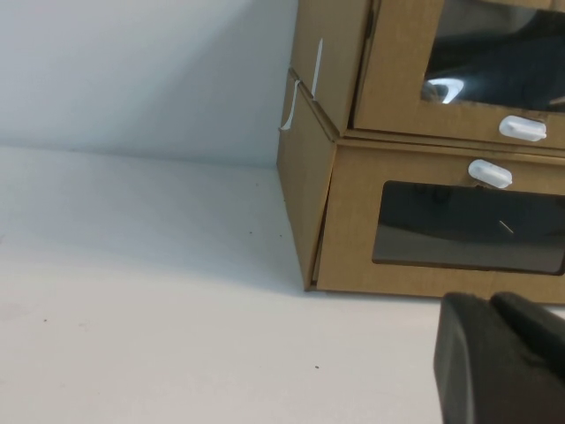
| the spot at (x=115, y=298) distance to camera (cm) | 44.2 |
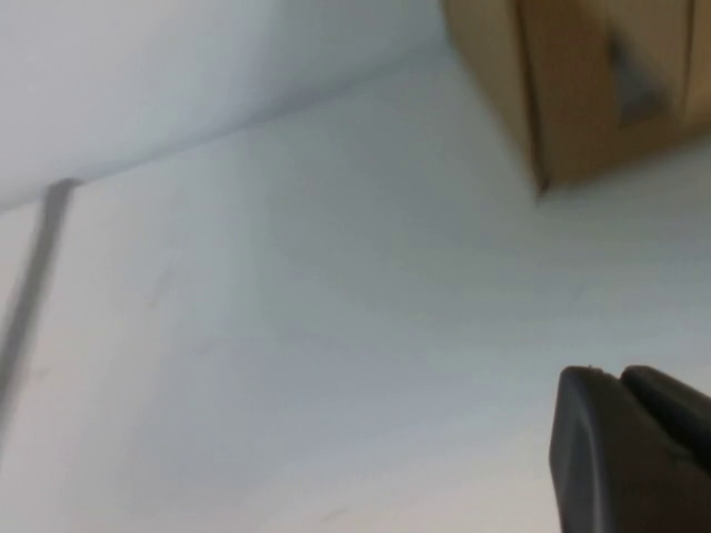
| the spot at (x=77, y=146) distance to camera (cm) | 55.1 |
